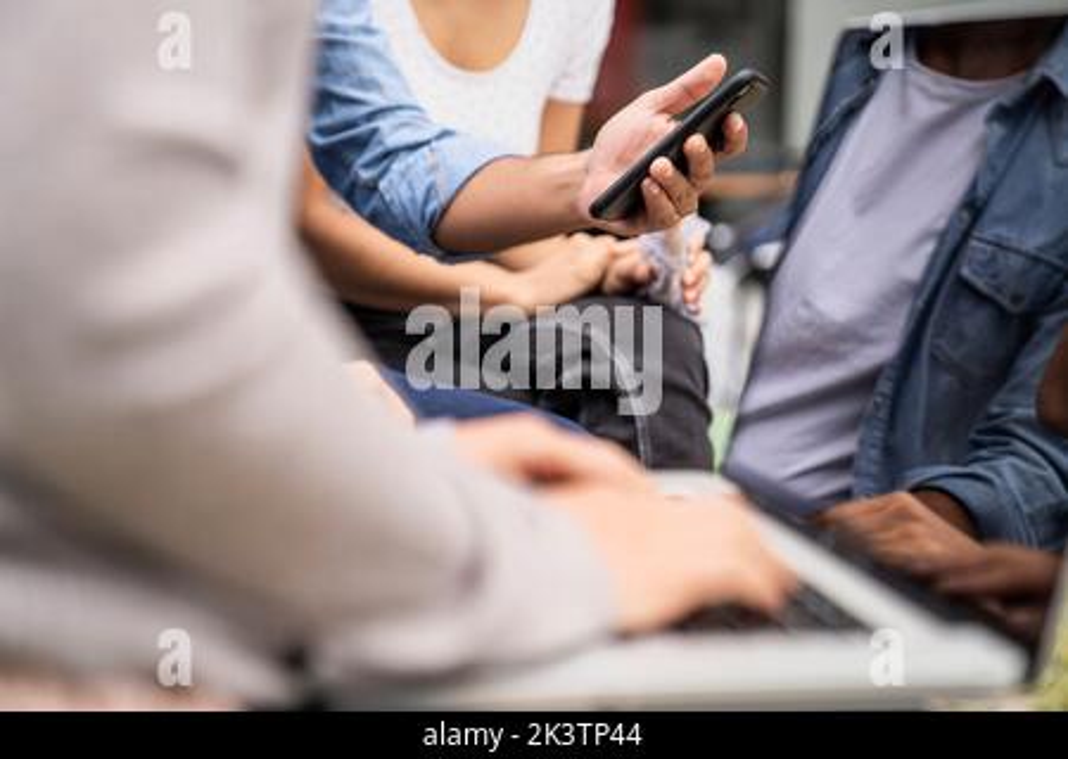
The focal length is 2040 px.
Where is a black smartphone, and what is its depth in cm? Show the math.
Pixel: (677, 138)
Endpoints: (594, 217), (763, 74)
Size in the image = √((763 − 594)² + (217 − 74)²) = 221 px
True size ≈ 13.0 cm
Depth = focal length × true size ÷ size in the image = 2040 × 13.0 ÷ 221 = 120.0 cm
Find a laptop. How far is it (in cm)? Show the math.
Pixel: (767, 658)
Endpoints: (354, 700), (1066, 608)
Size in the image = √((1066 − 354)² + (700 − 608)²) = 718 px
True size ≈ 32.4 cm
Depth = focal length × true size ÷ size in the image = 2040 × 32.4 ÷ 718 = 92.1 cm
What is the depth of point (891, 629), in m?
0.956
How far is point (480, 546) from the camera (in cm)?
85.1
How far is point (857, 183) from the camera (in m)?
1.360
